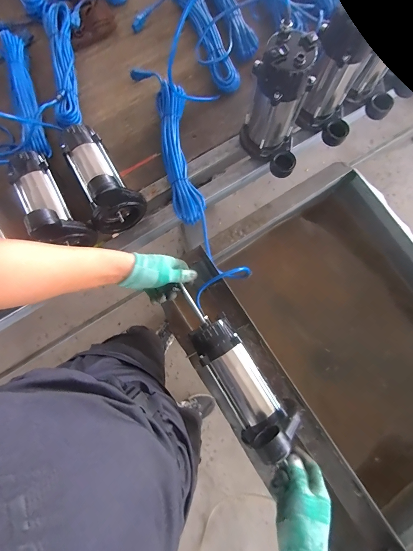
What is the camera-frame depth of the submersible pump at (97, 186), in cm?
57.8
